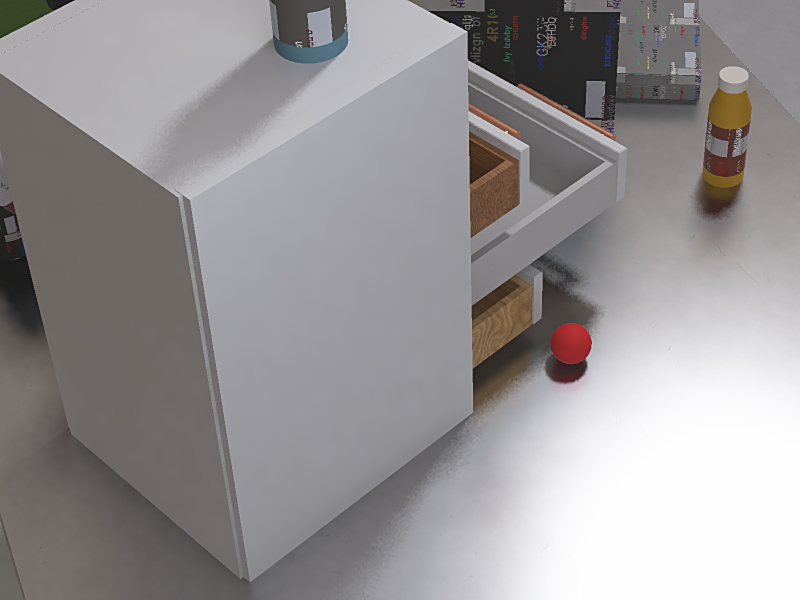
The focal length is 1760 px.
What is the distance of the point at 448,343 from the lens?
157.2cm

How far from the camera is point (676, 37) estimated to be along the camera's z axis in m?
2.036

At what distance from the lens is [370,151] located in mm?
1354

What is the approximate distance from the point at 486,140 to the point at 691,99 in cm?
49.9

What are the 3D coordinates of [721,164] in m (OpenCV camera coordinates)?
(0.341, -0.144, 1.869)

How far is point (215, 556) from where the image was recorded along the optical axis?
154.7cm

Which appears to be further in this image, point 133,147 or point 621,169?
point 621,169

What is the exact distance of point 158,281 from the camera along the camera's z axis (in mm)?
1334

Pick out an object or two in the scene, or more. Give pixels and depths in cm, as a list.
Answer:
- ball (571, 343): 167.8 cm

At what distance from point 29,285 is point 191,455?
0.434 meters

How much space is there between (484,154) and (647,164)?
39.2cm

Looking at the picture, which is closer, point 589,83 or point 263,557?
point 263,557

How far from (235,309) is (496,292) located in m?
0.452

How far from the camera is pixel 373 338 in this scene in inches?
58.33

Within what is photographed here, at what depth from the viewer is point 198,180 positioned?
124.7cm

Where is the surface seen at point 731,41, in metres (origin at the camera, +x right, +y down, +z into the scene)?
(0.678, -0.529, 3.603)

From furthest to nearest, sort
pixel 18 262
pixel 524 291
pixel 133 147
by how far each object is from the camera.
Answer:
1. pixel 18 262
2. pixel 524 291
3. pixel 133 147

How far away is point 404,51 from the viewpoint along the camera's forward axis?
1352 millimetres
